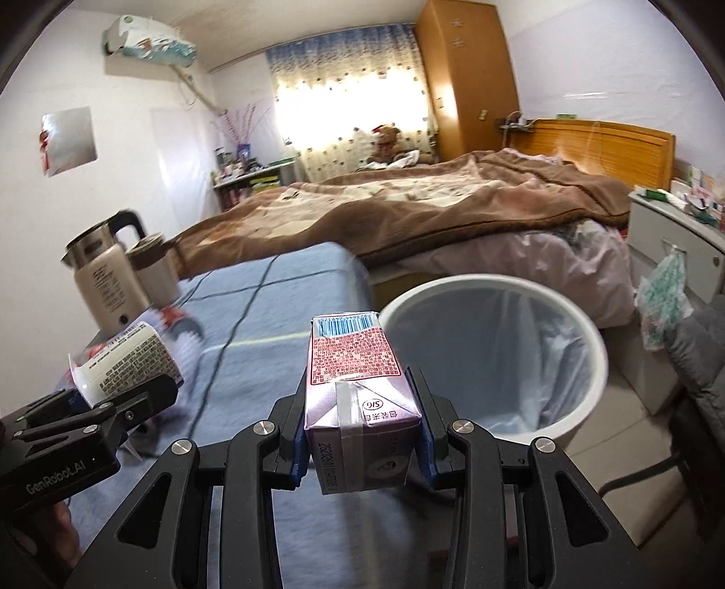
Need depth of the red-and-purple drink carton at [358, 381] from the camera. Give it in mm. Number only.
93
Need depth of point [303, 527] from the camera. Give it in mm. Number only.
124
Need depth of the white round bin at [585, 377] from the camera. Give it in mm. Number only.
196
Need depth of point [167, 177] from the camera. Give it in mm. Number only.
1586
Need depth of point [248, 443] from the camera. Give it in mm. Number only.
66
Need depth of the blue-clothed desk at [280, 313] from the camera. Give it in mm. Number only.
344
